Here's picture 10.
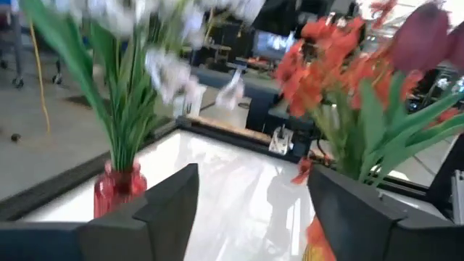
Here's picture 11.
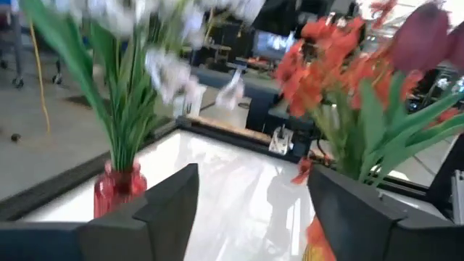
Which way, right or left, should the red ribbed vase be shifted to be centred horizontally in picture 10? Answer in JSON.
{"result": "right"}
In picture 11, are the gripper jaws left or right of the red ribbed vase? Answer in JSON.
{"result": "right"}
